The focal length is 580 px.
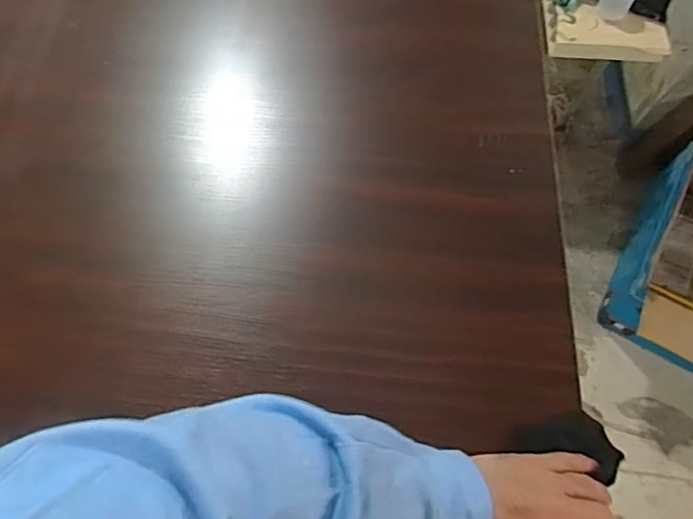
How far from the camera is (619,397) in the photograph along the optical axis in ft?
4.895

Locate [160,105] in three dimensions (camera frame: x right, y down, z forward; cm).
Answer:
(-23.4, -19.5, 69.4)

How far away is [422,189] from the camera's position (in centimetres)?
68.2

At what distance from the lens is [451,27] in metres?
0.742

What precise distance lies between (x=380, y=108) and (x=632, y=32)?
769 millimetres

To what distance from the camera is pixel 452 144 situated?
684 millimetres

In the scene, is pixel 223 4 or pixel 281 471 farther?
pixel 223 4

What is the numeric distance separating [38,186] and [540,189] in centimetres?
55.7

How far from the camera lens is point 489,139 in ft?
2.212

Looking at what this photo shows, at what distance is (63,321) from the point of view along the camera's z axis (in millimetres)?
586

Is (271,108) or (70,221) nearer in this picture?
(70,221)

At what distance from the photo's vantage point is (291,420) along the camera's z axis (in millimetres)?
383

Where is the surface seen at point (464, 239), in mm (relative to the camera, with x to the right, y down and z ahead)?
(129, -25, 665)

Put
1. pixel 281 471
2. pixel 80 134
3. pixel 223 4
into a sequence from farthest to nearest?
pixel 223 4 > pixel 80 134 > pixel 281 471

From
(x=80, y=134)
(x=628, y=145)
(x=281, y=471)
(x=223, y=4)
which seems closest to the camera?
(x=281, y=471)

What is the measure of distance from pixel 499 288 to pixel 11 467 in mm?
499

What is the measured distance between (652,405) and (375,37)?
3.809ft

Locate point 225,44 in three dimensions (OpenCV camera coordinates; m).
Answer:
(-0.159, -0.283, 0.725)

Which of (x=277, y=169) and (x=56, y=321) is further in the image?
(x=277, y=169)

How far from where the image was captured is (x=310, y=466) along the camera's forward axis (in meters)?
0.366

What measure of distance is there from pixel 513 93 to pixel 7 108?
23.82 inches

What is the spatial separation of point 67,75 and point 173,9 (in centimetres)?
17.2

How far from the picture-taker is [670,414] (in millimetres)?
1447
